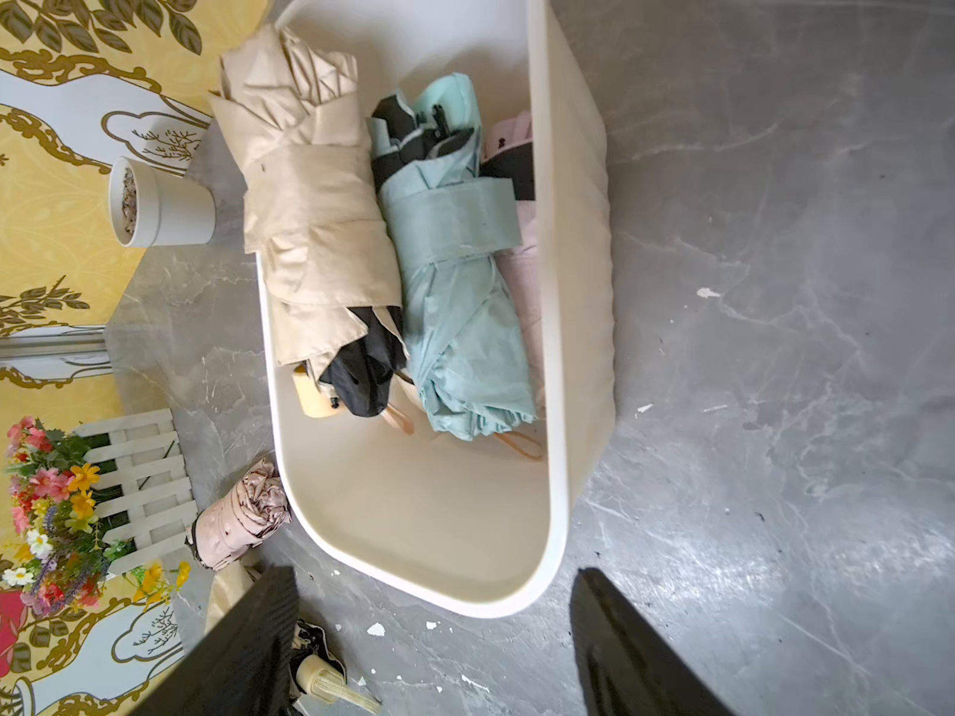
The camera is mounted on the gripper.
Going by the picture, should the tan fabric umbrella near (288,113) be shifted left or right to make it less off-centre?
right

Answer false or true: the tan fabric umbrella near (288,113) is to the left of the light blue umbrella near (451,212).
true

